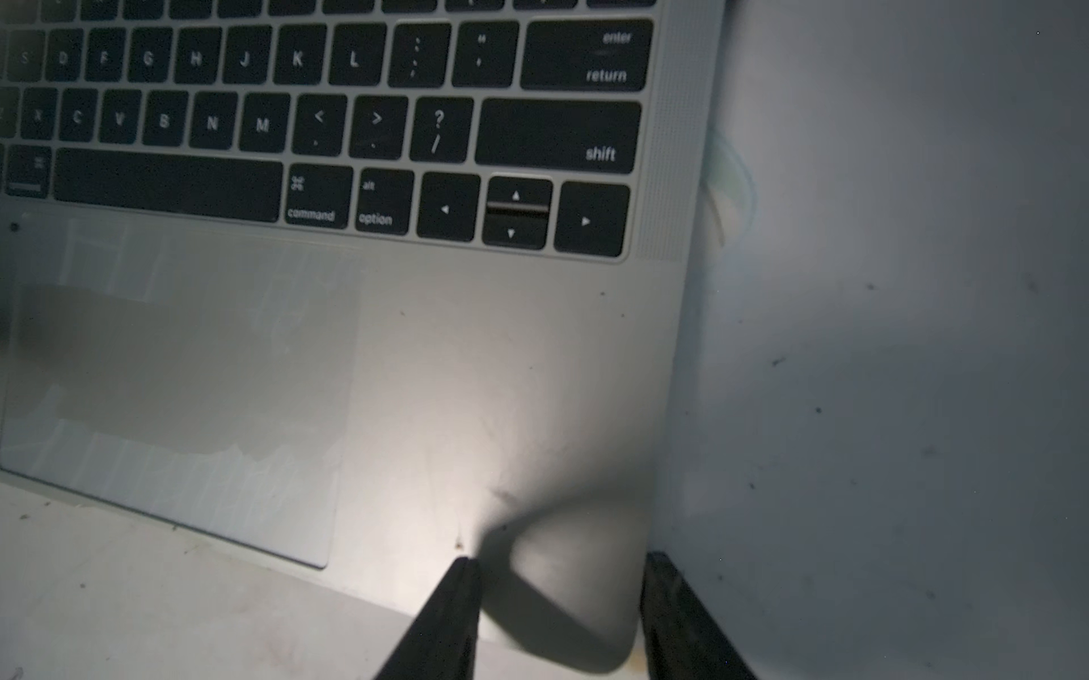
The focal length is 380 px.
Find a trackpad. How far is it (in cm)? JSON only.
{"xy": [183, 348], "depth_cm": 12.4}
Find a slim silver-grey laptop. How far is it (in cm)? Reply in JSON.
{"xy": [346, 216], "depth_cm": 11.1}
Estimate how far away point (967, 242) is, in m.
0.09
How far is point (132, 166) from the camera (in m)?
0.13
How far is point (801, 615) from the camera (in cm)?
9.0
